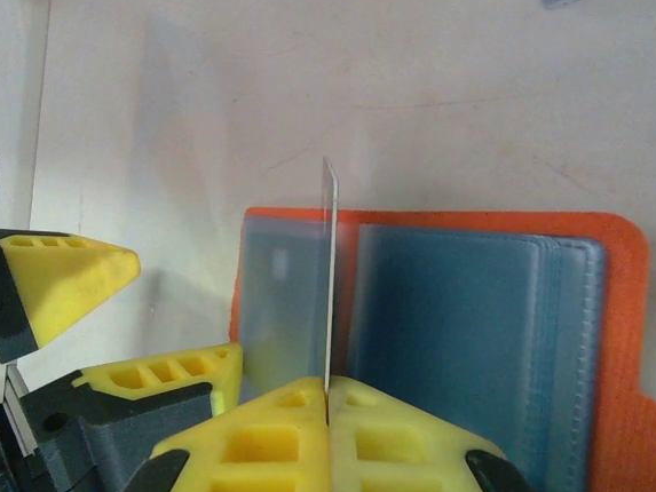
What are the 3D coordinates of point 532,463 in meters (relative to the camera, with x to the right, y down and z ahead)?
(0.042, 0.045, 0.093)

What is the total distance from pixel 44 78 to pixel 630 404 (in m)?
0.62

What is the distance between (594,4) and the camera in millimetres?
100

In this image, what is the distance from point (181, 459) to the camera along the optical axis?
0.06 meters

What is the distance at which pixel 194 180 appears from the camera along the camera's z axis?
23.0 cm

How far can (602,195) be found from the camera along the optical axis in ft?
0.32

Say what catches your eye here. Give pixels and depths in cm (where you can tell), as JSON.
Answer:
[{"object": "card holder", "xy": [615, 309], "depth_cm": 8.6}, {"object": "thin credit card", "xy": [328, 263]}]

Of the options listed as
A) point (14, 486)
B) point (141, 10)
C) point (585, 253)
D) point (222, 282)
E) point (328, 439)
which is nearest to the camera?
point (328, 439)

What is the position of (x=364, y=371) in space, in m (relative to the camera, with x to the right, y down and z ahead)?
(0.010, 0.035, 0.127)

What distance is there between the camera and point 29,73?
0.53 metres

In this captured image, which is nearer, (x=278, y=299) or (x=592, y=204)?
(x=592, y=204)

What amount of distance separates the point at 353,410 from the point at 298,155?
114 millimetres

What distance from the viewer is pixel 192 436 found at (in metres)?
0.07

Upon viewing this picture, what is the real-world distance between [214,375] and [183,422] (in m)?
0.02

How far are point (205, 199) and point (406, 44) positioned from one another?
4.93 inches

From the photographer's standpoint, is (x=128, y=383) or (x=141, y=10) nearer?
(x=128, y=383)

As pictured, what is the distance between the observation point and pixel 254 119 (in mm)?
193

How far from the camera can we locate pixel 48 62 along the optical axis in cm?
49.6
